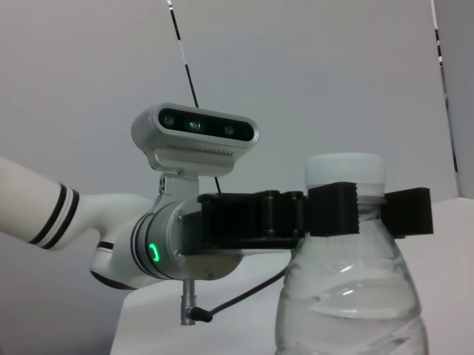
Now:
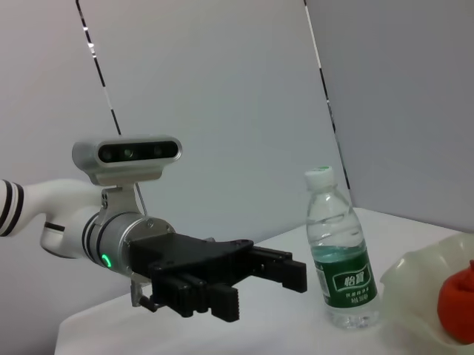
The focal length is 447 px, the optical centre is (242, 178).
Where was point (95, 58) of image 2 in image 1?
[171, 10]
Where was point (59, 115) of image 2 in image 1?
[131, 75]
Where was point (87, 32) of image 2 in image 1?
out of view
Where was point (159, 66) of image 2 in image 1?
[241, 21]
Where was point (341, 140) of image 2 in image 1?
[453, 114]
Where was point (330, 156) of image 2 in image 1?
[437, 133]
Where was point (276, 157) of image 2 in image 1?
[370, 132]
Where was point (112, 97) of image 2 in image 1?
[188, 57]
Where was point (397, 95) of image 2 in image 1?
out of view
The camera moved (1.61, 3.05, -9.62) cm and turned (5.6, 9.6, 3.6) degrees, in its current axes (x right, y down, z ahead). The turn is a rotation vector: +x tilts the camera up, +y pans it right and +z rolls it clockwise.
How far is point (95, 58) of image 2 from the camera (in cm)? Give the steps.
In image 1: (171, 10)
Lens distortion: small
Without the rotation = (171, 10) rotated by (-5.6, -9.6, -3.6) degrees = (86, 59)
Shift in x = 86 - 95 = -9 px, too small to triangulate
Depth ≈ 78.0 cm
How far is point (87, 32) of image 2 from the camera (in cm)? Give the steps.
In image 1: out of view, so can't triangulate
Depth ≈ 77.3 cm
